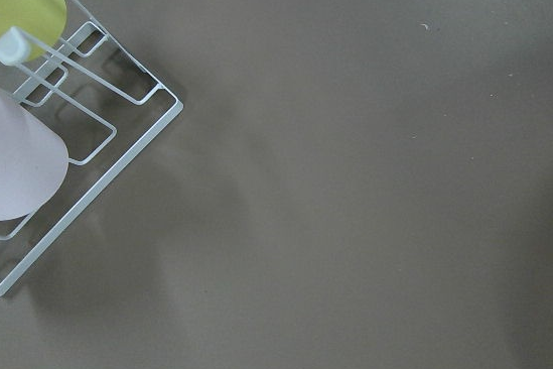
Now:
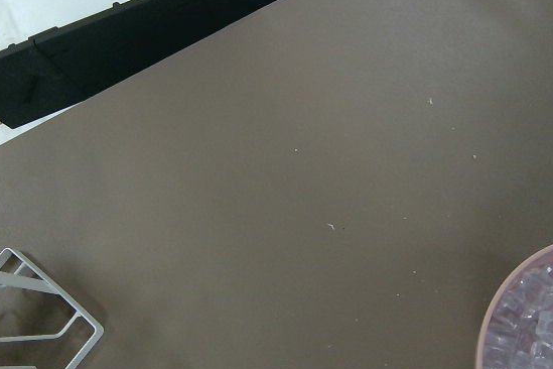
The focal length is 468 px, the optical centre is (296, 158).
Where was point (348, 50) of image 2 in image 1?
out of view
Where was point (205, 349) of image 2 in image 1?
[286, 130]
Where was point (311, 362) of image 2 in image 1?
[395, 150]
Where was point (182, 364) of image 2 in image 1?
[262, 142]
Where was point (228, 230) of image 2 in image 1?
[315, 23]
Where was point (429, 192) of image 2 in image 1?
[535, 0]
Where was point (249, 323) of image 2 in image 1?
[332, 110]
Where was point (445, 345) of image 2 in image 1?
[538, 145]
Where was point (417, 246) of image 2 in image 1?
[516, 51]
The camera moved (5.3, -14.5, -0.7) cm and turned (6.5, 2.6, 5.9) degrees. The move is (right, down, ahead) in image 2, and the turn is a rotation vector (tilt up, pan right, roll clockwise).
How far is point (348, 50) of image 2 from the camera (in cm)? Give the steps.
Match in image 1: out of view, so can't triangulate
Estimated depth ~ 51.2 cm
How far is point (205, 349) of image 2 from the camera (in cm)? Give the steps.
Match in image 1: (286, 130)
Lens distortion: small
Corrected for the turn = (286, 130) rotated by (-6.5, -2.6, -5.9) degrees = (265, 185)
Shift in y = 185 - 349 = -164 px
Pixels from centre = 185 - 158 = 27 px
Depth = (focal length * move down - pixels from centre * move ahead) / shift = (468 * (-14.5) - 27 * (-0.7)) / (-164) = (-6786 - (-18.9)) / (-164) = -6767.1 / (-164) = 41.3 cm
